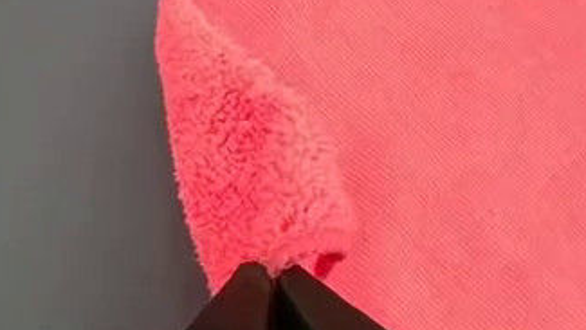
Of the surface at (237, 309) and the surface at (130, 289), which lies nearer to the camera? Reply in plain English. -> The nearer one is the surface at (237, 309).
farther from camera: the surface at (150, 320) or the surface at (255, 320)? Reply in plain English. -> The surface at (150, 320) is further away.
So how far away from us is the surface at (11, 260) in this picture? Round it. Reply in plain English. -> Roughly 18 centimeters.
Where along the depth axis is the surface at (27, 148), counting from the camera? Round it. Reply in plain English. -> 19 centimeters from the camera.
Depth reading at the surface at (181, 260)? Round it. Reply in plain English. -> About 20 centimeters from the camera.
